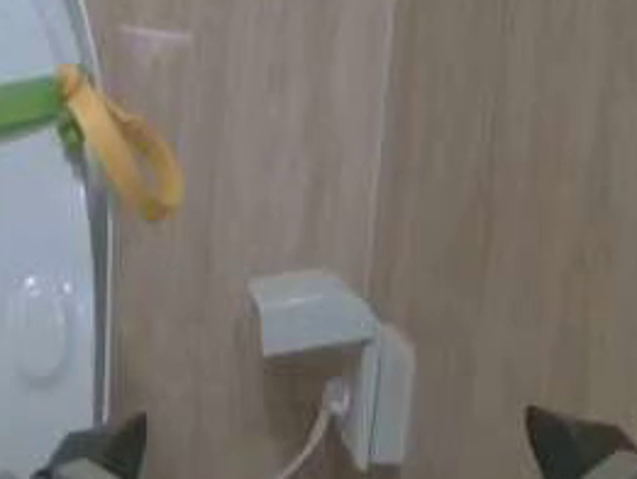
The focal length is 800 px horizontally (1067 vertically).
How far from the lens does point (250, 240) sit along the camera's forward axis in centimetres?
88.3

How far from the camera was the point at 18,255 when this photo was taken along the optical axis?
478 mm

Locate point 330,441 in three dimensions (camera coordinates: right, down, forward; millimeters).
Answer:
(13, 163, 859)

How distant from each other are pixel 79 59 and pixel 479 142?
335 mm

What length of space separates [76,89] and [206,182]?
15.08 inches

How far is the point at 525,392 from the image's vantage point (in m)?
0.57

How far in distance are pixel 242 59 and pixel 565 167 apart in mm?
422

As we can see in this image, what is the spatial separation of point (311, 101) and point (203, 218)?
0.510ft

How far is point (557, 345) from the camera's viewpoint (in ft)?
1.76

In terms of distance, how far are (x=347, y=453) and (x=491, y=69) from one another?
0.36 meters

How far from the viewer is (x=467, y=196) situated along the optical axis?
2.242 ft

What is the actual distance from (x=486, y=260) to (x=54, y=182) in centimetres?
34.2

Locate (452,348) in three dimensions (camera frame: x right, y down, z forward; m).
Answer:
(0.117, 0.070, 0.694)

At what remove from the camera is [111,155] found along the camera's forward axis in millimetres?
473

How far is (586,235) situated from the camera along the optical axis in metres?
0.51

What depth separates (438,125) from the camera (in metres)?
0.76

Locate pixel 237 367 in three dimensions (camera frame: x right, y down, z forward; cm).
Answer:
(-9.2, 10.7, 89.2)

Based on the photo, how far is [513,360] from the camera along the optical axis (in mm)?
593
